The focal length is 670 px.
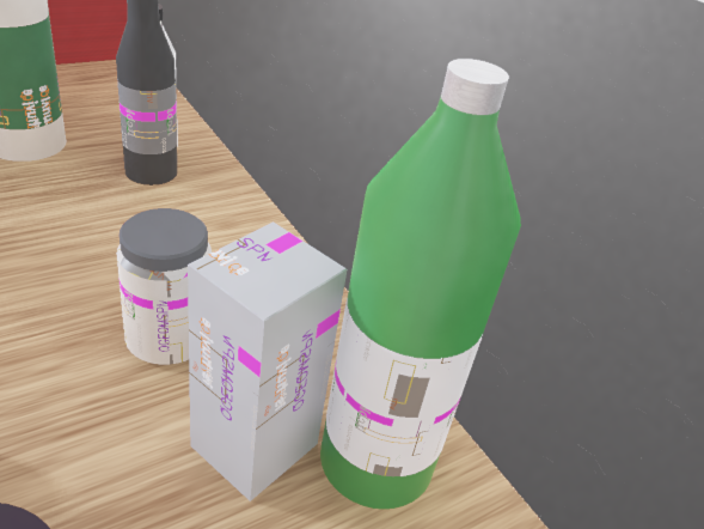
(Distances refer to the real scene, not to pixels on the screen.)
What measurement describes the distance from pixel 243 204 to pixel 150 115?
13.8 cm

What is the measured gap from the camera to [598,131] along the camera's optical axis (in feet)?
8.524

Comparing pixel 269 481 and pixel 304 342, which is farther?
pixel 269 481

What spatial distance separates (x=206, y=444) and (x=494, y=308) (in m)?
1.267

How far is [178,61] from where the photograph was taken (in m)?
2.574

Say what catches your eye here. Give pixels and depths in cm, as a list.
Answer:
- jar [158,281]: 49.9 cm
- box [261,353]: 38.3 cm
- bottle [421,293]: 36.0 cm

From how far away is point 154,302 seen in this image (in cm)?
51.2

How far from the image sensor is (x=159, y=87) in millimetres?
703

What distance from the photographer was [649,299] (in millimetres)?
1781

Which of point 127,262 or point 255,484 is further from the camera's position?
point 127,262

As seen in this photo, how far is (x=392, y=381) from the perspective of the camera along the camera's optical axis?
0.403m

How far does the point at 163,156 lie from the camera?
75.3cm

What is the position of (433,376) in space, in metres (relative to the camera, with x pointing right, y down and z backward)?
(0.048, 0.066, -0.399)

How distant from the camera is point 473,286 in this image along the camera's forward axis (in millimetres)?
360

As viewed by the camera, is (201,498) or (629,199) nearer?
(201,498)

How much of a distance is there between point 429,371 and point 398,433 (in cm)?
5.9

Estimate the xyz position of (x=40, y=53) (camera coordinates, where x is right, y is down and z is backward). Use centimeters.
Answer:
(-33.5, -22.6, -71.7)

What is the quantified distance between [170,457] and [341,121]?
1978 mm
